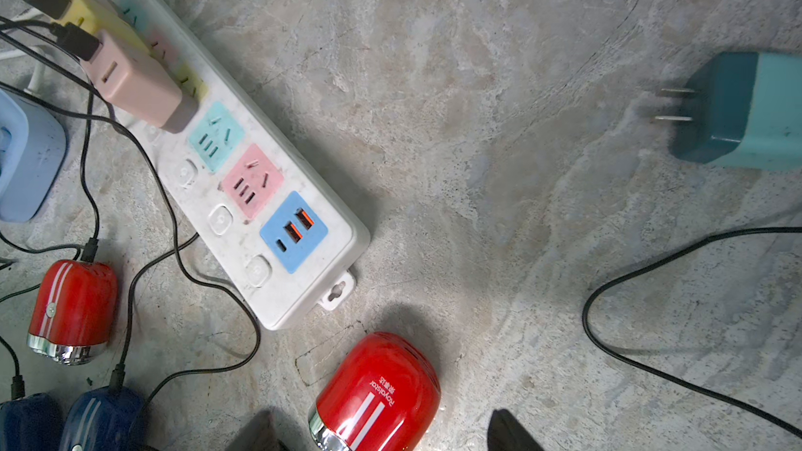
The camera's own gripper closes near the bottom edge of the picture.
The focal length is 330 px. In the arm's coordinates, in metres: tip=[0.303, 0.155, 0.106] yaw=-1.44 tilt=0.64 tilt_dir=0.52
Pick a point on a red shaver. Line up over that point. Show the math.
Red shaver: at (376, 407)
Going straight down, the gripper lands at: (418, 366)
Error right in the picture ~ -0.022 m
Error up in the picture ~ -0.019 m
Picture right, in the arm's axes = (cos(yaw), sin(yaw)) = (cos(-1.44), sin(-1.44)) = (0.130, -0.991)
Picture up, in the arm's axes = (-sin(yaw), cos(yaw)) = (0.991, 0.130)
Move = error right * picture right + error up * picture up = -0.022 * (0.130, -0.991) + (-0.019) * (0.991, 0.130) = (-0.022, 0.019) m
New position = tip + move = (0.303, 0.155) + (-0.022, 0.019) = (0.281, 0.174) m
Length of the move = sqrt((-0.022)**2 + 0.019**2) = 0.029 m
Lined up before moving (within 0.02 m)? 0.029 >= 0.02, so no
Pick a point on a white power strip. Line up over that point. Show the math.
White power strip: at (286, 238)
Going straight down, the gripper lands at: (418, 366)
Error right in the picture ~ -0.076 m
Error up in the picture ~ 0.064 m
Picture right, in the arm's axes = (cos(yaw), sin(yaw)) = (cos(-1.44), sin(-1.44)) = (0.130, -0.991)
Picture up, in the arm's axes = (-sin(yaw), cos(yaw)) = (0.991, 0.130)
Move = error right * picture right + error up * picture up = -0.076 * (0.130, -0.991) + 0.064 * (0.991, 0.130) = (0.054, 0.084) m
New position = tip + move = (0.303, 0.155) + (0.054, 0.084) = (0.357, 0.239) m
Length of the move = sqrt(0.054**2 + 0.084**2) = 0.100 m
Lined up before moving (within 0.02 m)? 0.100 >= 0.02, so no
